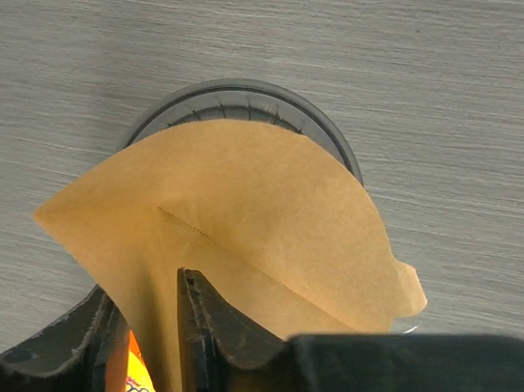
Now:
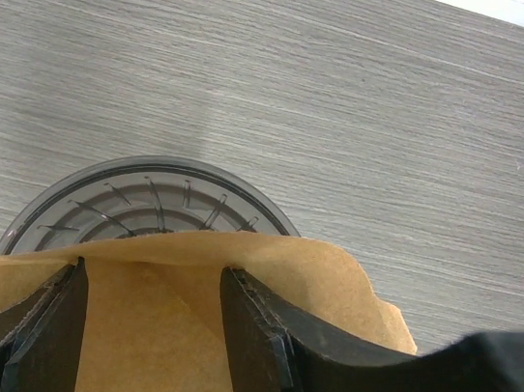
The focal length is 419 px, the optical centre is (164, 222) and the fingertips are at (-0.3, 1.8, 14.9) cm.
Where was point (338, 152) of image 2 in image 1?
[397, 102]
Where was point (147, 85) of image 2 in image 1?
[211, 61]
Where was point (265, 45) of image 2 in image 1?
[317, 12]
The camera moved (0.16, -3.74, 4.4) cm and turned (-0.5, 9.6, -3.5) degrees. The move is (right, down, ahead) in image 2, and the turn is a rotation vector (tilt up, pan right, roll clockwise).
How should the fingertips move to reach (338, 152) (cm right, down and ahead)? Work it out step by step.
Same point in image 1: (397, 102)
Lens distortion: small
With the camera's turn undone = (397, 102) rotated by (0.5, -9.6, 3.5) degrees = (319, 118)
Disparity in y = 118 − 152 = -34 px
Pixels from centre = 118 − 222 = -104 px
Depth = (focal length × move down − pixels from centre × move ahead) ÷ disparity = (419 × (-3.74) − (-104) × 4.4) ÷ (-34) = (-1567.06 − (-457.6)) ÷ (-34) = -1109.46 ÷ (-34) = 32.6 cm
Right of the camera ≈ 13.7 cm
Down from the camera ≈ -5.5 cm
From the fingertips = (right, down, depth) − fingertips = (13.7, -5.5, 32.6) − (-0.3, 1.8, 14.9) = (14.0, -7.3, 17.7) cm
Between the fingers? no
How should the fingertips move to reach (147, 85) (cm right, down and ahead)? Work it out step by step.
Same point in image 1: (211, 61)
Lens distortion: small
With the camera's turn undone = (211, 61) rotated by (0.5, -9.6, 3.5) degrees = (150, 59)
Disparity in y = 59 − 85 = -26 px
Pixels from centre = 59 − 222 = -163 px
Depth = (focal length × move down − pixels from centre × move ahead) ÷ disparity = (419 × (-3.74) − (-163) × 4.4) ÷ (-26) = (-1567.06 − (-717.2)) ÷ (-26) = -849.86 ÷ (-26) = 32.7 cm
Right of the camera = (x − centre x) × depth ÷ focal length = (147 − 164) × 32.7 ÷ 419 = -1.3 cm
Down from the camera = (y − centre y) × depth ÷ focal length = (85 − 222) × 32.7 ÷ 419 = -10.7 cm
From the fingertips = (right, down, depth) − fingertips = (-1.3, -10.7, 32.7) − (-0.3, 1.8, 14.9) = (-1.0, -12.5, 17.8) cm
Between the fingers? no
